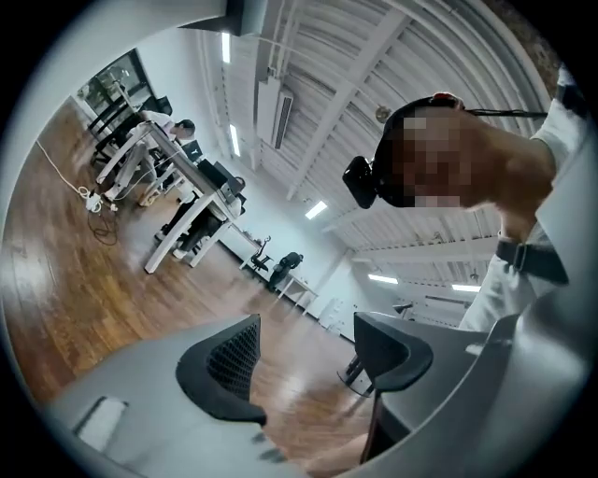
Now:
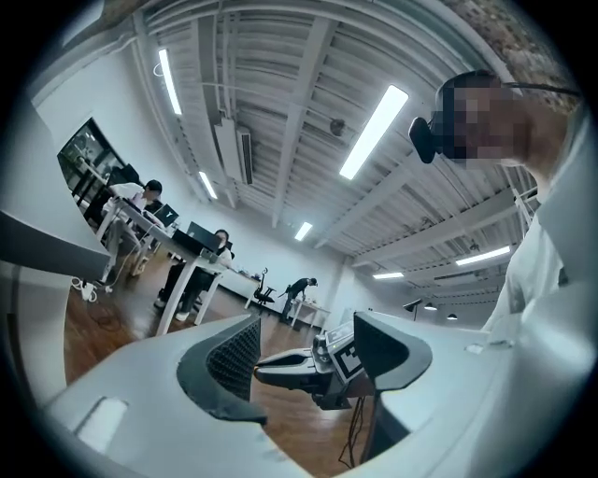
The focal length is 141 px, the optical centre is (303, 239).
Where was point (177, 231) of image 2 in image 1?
[203, 161]
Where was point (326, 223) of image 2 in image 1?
[340, 209]
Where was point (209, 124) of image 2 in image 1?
[254, 80]
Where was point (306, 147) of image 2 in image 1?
[344, 126]
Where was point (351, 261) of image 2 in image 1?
[352, 255]
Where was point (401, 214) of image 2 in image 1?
[415, 222]
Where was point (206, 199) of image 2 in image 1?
[229, 154]
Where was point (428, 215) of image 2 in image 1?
[441, 231]
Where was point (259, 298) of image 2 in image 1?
[255, 263]
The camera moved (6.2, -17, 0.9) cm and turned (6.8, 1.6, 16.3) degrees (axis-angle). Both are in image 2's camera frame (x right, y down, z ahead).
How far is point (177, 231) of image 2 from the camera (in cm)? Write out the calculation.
Match in image 1: (203, 161)
Lens distortion: too large to triangulate
Depth ≈ 76.8 cm
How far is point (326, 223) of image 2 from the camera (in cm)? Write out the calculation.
Match in image 1: (340, 209)
Lens distortion: small
With the camera's turn undone = (340, 209) rotated by (-6.8, -1.6, -16.3) degrees = (328, 218)
Parallax in y = 218 - 223 = -5 px, too small to triangulate
Depth ≈ 402.6 cm
